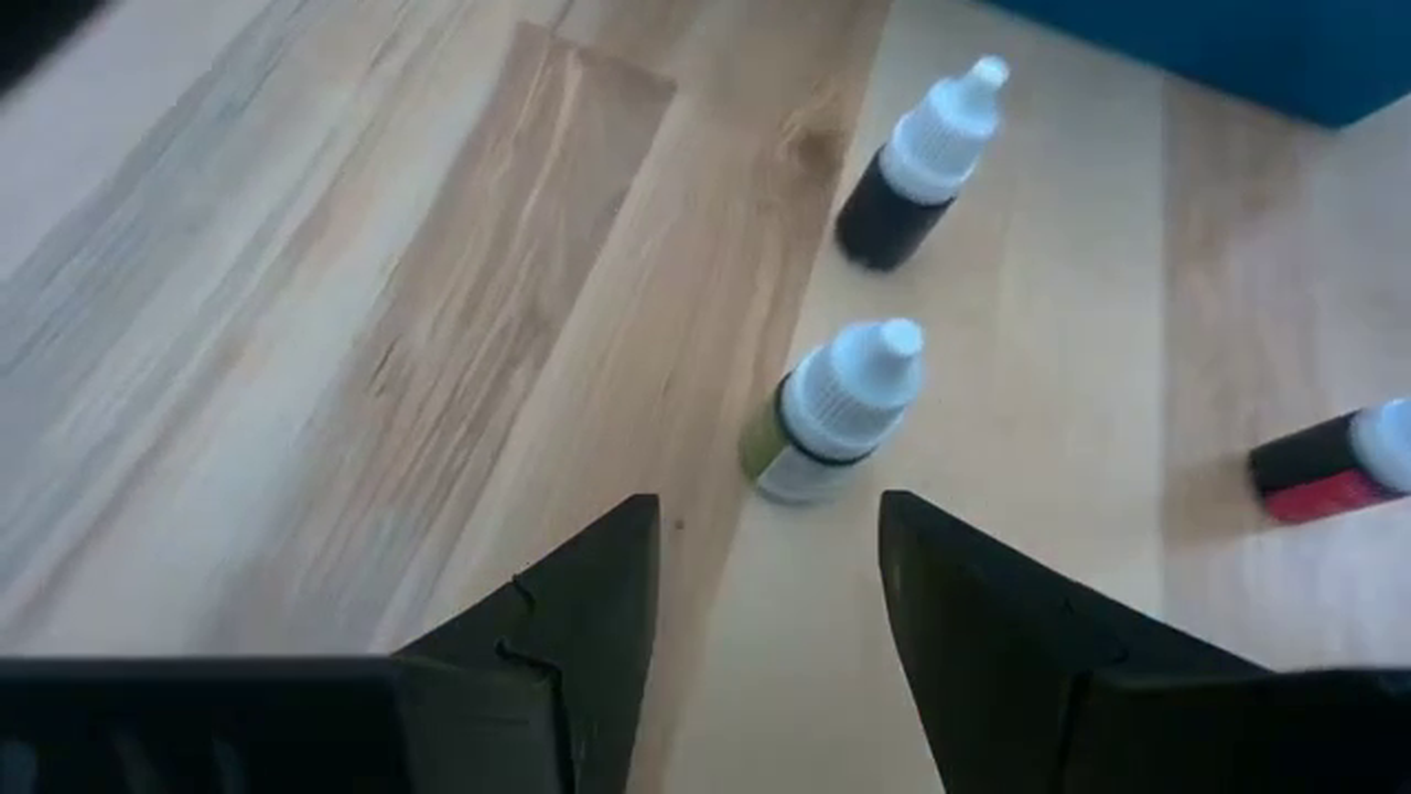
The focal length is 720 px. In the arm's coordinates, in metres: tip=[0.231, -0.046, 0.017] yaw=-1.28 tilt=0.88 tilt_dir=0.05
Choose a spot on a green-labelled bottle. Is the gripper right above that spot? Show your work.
Green-labelled bottle: pixel (832, 413)
Where the gripper would land: (733, 569)
Offset right in the image: about 0.005 m
Offset up in the image: about 0.014 m
Image right, in the arm's axes = (cos(yaw), sin(yaw)) = (cos(-1.28), sin(-1.28)) = (0.287, -0.958)
Image up, in the arm's axes = (-sin(yaw), cos(yaw)) = (0.958, 0.287)
Move = offset right * image right + offset up * image up = 0.005 * (0.287, -0.958) + 0.014 * (0.958, 0.287) = (0.015, -0.001) m
New position = tip + move = (0.231, -0.046) + (0.015, -0.001) = (0.246, -0.047) m
Distance to move = sqrt(0.015^2 + (-0.001)^2) = 0.015 m
Lined up (within 0.02 m)? 0.015 < 0.02, so yes
